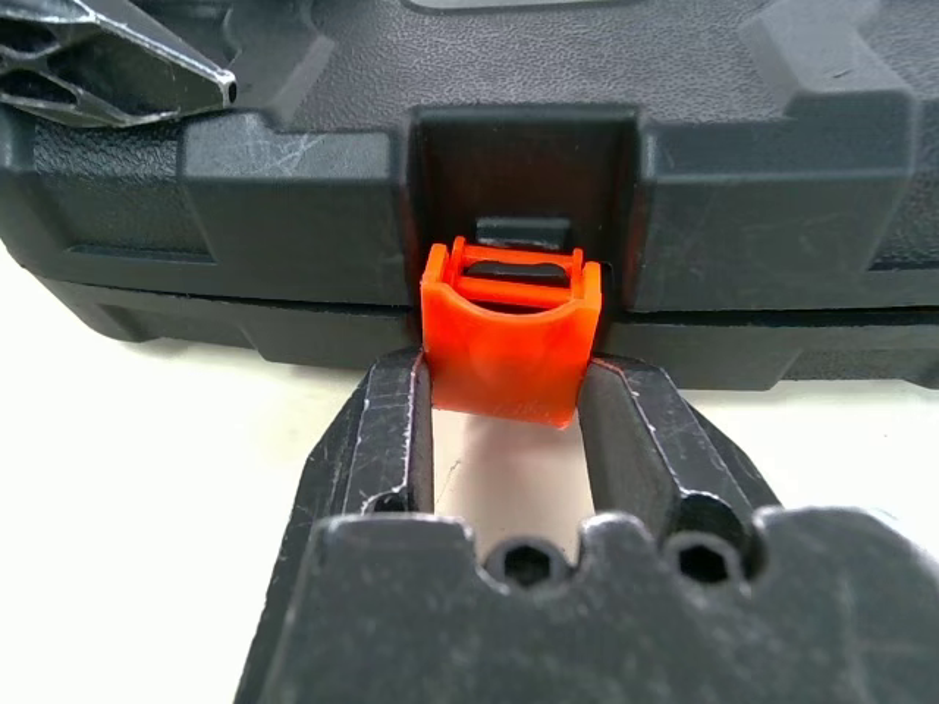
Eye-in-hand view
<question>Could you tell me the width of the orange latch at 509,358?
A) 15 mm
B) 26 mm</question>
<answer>B)</answer>
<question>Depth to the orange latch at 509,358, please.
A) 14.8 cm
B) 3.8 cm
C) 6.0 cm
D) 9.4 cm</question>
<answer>D)</answer>
